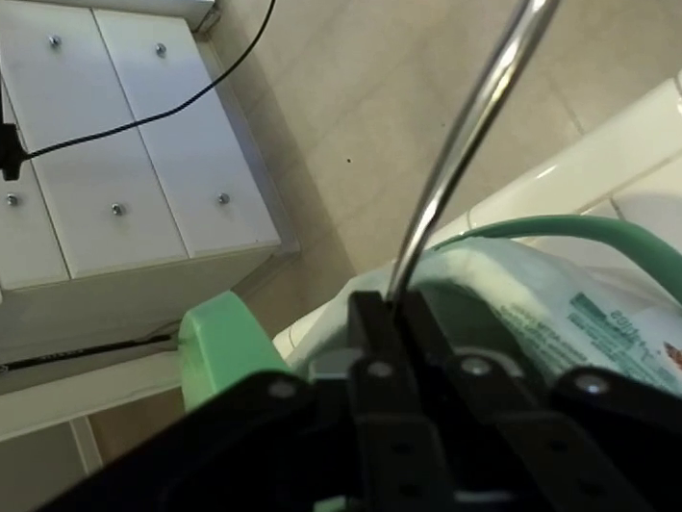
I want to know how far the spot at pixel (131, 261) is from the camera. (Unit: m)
1.60 m

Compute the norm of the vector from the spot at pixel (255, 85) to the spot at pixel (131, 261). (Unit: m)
0.76 m

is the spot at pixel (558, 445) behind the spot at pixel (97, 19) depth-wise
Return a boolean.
False

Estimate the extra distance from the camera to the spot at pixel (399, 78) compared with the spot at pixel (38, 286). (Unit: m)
0.32 m

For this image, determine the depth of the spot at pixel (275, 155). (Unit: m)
2.09 m

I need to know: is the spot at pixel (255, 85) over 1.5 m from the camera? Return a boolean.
True

